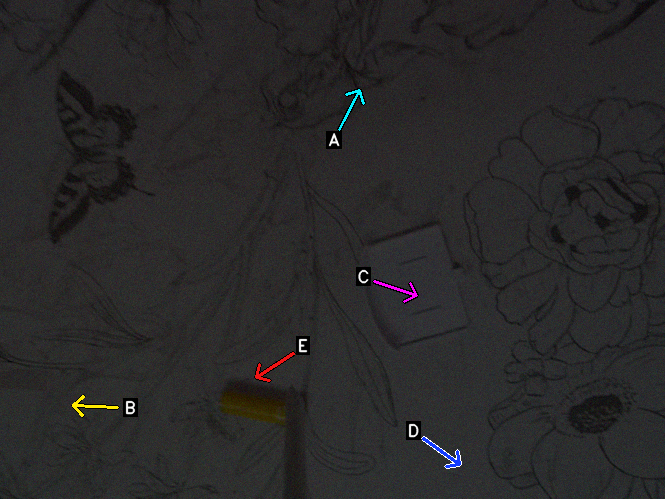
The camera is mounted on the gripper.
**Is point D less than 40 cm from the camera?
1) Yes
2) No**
1)

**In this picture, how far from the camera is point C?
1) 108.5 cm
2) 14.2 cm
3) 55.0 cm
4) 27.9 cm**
4)

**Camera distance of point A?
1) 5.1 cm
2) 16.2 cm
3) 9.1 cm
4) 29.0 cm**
4)

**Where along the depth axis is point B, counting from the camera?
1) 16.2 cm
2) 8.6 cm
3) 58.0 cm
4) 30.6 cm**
4)

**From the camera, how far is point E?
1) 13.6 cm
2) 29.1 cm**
2)

